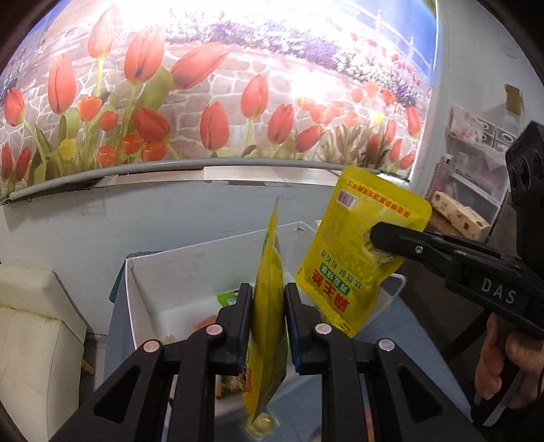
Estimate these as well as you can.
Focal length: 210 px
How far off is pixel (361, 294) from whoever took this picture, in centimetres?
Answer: 14.6 centimetres.
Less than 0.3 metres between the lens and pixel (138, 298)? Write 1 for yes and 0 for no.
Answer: 1
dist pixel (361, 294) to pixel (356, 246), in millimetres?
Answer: 38 millimetres.
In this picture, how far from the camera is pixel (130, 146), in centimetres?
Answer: 31.8 centimetres.
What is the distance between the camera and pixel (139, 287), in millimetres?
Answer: 246 millimetres.
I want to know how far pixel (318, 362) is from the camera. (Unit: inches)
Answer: 2.5 inches.
